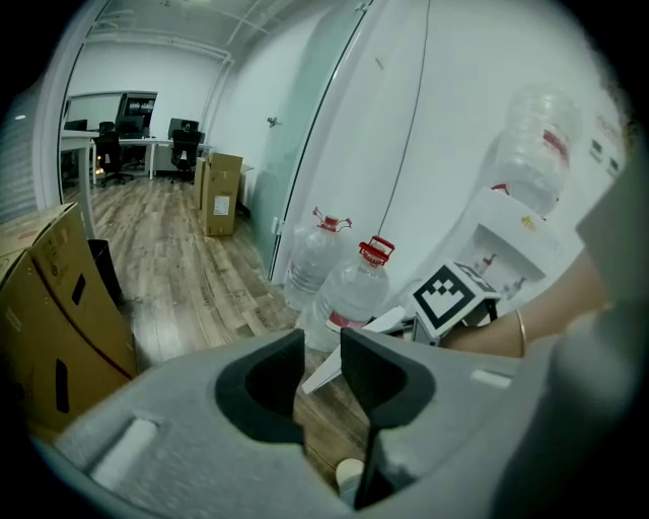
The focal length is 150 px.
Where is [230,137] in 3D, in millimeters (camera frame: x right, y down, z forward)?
(-1503, -1930, 1886)

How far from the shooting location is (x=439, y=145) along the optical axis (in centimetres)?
47.3

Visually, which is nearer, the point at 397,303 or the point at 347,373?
the point at 347,373

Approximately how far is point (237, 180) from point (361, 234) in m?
1.017

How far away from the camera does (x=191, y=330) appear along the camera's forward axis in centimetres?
49.5

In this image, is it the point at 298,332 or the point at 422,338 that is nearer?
the point at 298,332

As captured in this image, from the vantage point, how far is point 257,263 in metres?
1.062

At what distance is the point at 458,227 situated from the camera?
1.616 feet

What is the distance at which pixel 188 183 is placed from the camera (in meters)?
2.161

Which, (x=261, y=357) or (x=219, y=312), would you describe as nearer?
(x=261, y=357)

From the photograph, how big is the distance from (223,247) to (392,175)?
122.3 cm

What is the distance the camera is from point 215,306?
0.649 metres

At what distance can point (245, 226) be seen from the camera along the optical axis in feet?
4.871

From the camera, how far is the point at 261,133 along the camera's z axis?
1.280 m

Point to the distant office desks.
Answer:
[153,141]

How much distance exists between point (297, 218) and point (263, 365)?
2.459 ft

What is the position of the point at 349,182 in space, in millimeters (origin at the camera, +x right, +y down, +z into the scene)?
(143, -399, 784)

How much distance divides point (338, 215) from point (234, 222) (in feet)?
3.970
